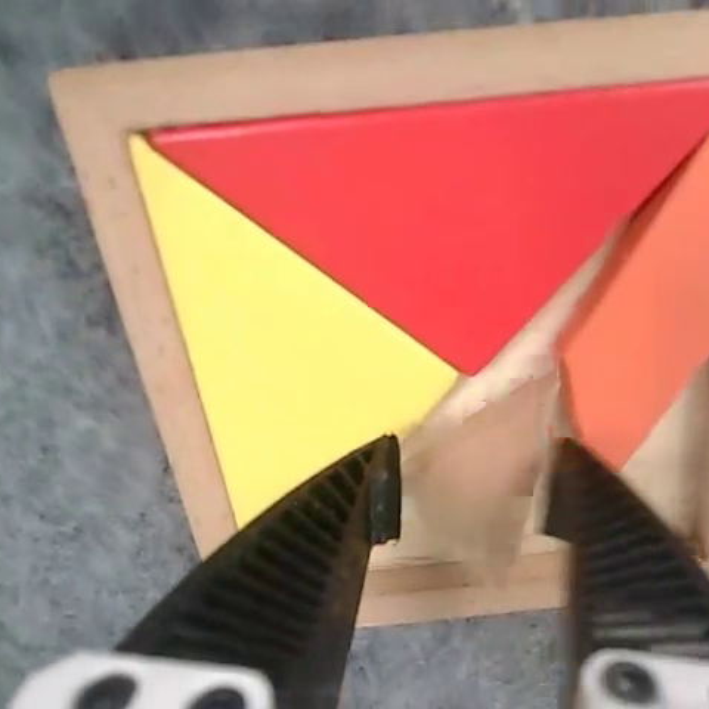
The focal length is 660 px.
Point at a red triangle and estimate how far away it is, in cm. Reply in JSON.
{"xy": [449, 213], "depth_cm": 11.4}
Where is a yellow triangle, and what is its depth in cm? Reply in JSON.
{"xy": [306, 375], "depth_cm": 12.6}
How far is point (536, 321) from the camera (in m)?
0.13
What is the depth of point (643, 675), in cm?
7.5
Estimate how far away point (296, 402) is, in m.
0.13
